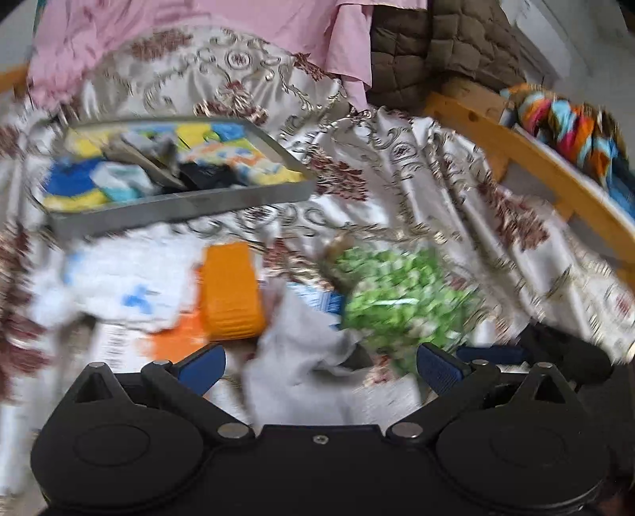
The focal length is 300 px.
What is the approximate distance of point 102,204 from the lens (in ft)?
0.771

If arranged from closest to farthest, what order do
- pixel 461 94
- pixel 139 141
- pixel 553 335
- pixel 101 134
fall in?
1. pixel 553 335
2. pixel 139 141
3. pixel 101 134
4. pixel 461 94

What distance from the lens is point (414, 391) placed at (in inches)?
8.68

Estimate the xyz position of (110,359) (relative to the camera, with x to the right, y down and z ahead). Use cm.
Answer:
(-12.2, 4.9, 13.5)

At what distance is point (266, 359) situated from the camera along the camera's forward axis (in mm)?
210

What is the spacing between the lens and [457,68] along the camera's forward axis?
1.695 ft

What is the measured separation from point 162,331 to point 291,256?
158 millimetres

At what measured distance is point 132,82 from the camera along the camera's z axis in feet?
1.212

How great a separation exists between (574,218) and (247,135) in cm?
63.9

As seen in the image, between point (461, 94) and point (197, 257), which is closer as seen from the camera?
point (197, 257)

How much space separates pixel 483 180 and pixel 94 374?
55.7 centimetres

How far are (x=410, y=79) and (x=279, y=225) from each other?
2.033 feet

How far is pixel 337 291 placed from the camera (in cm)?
27.0

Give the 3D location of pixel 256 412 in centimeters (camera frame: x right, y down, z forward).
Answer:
(-4.3, 9.2, 18.1)

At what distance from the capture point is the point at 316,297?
0.254 meters

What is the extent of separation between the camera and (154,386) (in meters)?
0.073

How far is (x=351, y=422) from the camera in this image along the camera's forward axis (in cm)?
20.7

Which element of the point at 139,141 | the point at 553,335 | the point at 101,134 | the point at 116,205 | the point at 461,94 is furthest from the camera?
the point at 461,94

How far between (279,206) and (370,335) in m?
0.214

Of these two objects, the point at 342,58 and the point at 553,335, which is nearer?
the point at 553,335

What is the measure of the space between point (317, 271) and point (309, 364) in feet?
0.343

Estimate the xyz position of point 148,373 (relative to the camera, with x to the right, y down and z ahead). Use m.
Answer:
(-0.054, 0.031, 0.079)

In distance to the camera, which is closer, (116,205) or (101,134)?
(116,205)
